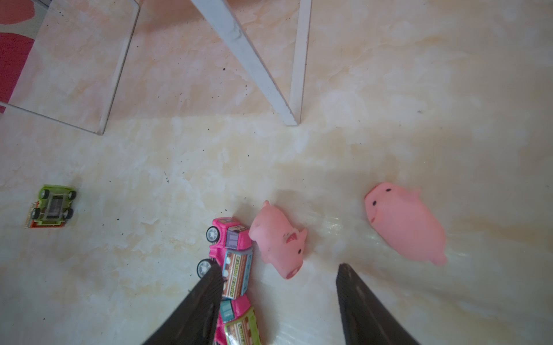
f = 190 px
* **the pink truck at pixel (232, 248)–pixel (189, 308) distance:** 0.075m
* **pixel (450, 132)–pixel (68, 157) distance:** 0.463m
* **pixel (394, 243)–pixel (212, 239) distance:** 0.125m
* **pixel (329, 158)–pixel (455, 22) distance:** 0.135m
